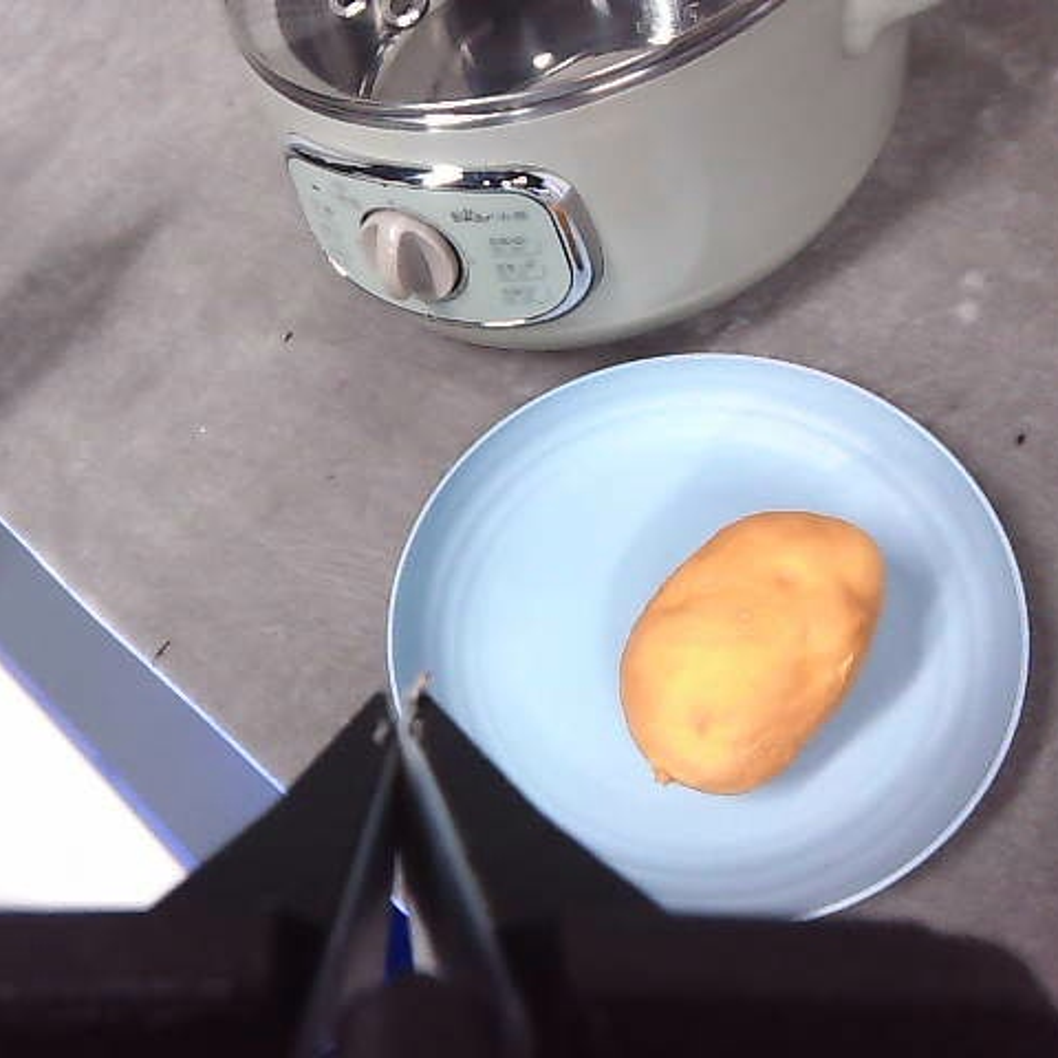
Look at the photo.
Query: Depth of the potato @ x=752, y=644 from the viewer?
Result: 10.9 in
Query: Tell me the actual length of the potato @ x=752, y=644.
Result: 3.7 in
